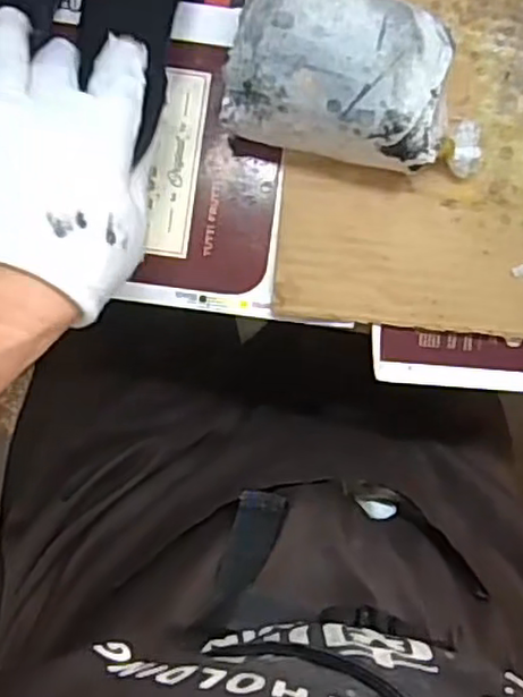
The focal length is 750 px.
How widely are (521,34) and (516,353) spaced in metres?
0.187

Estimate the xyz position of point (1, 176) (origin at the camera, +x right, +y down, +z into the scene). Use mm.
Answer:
(-105, -70, 313)

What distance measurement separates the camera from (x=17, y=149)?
0.318 meters

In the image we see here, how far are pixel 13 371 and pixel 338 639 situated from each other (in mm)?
170

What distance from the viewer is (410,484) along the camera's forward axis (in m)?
0.463

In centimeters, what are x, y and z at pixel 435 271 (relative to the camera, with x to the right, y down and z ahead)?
(9.8, -4.3, 41.1)

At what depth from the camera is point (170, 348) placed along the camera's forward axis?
1.907 feet

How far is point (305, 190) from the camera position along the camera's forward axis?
1.357 feet

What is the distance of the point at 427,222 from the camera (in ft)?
1.356

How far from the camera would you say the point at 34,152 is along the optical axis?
318 mm

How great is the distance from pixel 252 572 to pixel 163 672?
4.87 inches

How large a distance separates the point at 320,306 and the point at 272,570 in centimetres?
14.0

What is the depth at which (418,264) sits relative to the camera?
0.412 metres

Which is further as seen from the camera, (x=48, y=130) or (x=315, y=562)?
(x=315, y=562)

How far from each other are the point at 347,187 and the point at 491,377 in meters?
0.140

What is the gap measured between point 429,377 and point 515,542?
0.157 meters

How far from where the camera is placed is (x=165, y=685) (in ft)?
0.816

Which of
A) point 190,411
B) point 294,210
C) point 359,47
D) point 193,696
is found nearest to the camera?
point 193,696

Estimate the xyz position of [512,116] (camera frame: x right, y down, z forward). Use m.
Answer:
(0.145, -0.135, 0.416)

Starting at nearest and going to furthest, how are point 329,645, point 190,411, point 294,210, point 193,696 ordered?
point 193,696 → point 329,645 → point 294,210 → point 190,411

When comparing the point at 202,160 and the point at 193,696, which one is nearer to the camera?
the point at 193,696

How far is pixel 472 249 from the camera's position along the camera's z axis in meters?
0.413
